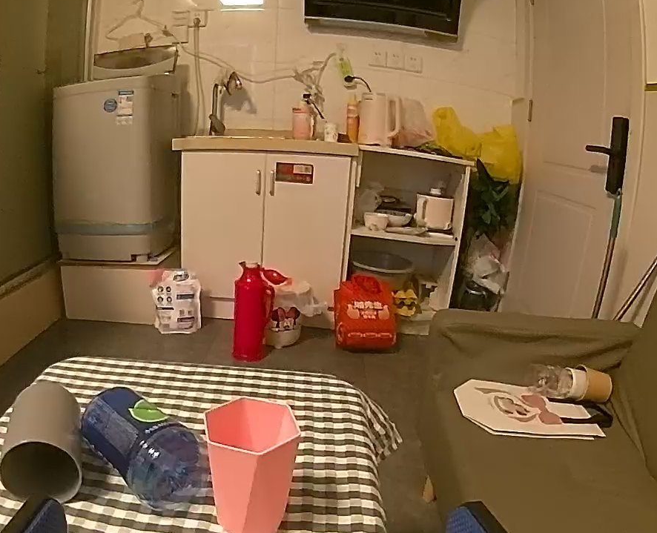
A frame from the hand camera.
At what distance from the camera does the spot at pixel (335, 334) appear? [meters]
1.908 m
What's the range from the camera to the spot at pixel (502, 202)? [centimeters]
197.8 cm
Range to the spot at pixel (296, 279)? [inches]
74.9 in
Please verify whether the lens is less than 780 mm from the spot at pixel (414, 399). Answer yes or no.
No
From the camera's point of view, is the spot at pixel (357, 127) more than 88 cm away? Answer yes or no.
Yes
